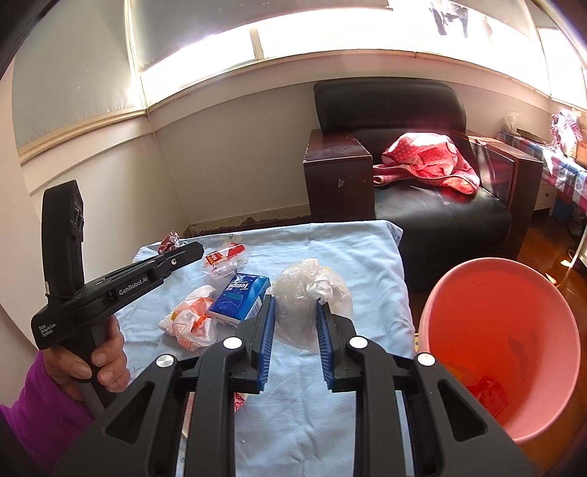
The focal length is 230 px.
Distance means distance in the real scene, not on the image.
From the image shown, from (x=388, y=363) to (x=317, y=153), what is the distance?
0.624 metres

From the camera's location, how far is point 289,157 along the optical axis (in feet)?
3.994

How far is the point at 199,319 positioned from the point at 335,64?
121.2cm

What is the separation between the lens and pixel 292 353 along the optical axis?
0.217 m

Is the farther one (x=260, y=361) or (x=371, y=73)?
(x=371, y=73)

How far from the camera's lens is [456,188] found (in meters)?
0.645

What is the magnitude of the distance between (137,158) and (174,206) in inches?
16.76

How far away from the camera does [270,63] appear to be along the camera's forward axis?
0.874m

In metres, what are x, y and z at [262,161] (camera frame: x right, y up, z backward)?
(-0.185, 0.463, -1.239)

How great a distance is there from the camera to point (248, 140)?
1.161 m

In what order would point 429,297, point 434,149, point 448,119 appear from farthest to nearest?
point 448,119 > point 434,149 > point 429,297

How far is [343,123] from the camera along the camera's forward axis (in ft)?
3.018

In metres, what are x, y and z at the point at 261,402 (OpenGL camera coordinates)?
(-0.032, -0.152, -0.174)

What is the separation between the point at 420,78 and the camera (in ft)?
2.759

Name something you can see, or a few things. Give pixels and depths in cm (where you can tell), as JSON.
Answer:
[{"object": "smooth pink plastic bin", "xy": [543, 305]}, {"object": "red wrapper", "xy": [490, 394]}, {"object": "blue tissue pack", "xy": [240, 299]}, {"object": "rumpled white-and-orange bag", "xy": [191, 325], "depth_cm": 22.9}]

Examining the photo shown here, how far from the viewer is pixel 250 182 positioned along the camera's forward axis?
132.3 centimetres

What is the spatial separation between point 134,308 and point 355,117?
1.059m

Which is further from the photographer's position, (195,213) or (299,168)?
(195,213)
